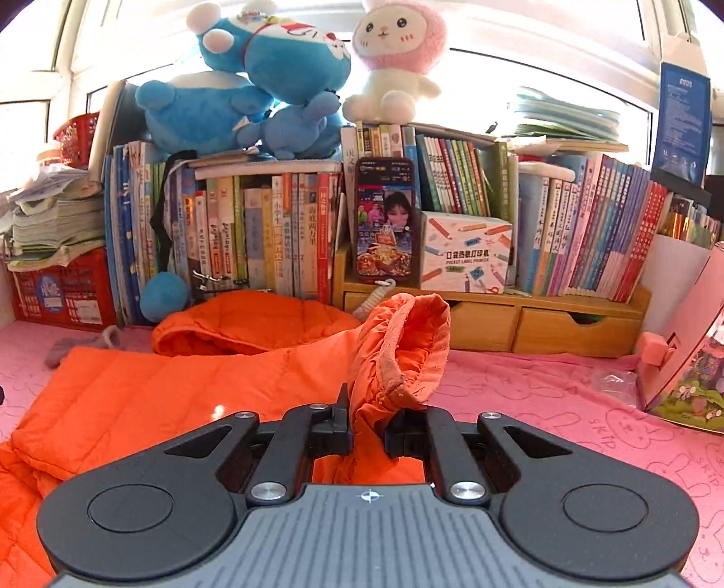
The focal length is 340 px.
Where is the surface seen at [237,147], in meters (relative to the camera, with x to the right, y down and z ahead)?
(-0.187, -0.231, 0.410)

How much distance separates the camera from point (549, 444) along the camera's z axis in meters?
0.072

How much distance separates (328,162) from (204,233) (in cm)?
20.2

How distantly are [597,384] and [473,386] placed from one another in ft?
0.613

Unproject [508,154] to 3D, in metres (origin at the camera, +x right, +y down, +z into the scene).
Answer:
(0.197, -0.222, 0.416)

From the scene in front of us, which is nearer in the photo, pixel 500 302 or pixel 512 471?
pixel 512 471

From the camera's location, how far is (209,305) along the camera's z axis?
395 mm

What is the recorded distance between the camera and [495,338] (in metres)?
0.447

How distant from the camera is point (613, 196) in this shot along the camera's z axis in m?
0.395

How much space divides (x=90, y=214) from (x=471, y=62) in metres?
0.698

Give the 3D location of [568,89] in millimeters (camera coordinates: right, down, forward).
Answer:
(391, -438, 474)

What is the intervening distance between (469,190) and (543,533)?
466 mm

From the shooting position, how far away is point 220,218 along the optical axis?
1.408 feet

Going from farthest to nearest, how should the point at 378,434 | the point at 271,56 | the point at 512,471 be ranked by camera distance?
the point at 271,56, the point at 378,434, the point at 512,471

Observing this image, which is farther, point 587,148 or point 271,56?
point 587,148

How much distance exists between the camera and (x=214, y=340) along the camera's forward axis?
0.309 metres

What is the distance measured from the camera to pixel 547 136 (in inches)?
15.54

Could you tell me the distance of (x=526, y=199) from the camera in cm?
41.9

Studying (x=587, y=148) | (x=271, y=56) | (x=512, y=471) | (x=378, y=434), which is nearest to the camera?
(x=512, y=471)

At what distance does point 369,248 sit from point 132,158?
36.5cm

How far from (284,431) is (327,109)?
0.407m

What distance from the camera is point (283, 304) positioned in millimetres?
422

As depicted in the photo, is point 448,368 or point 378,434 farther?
point 448,368
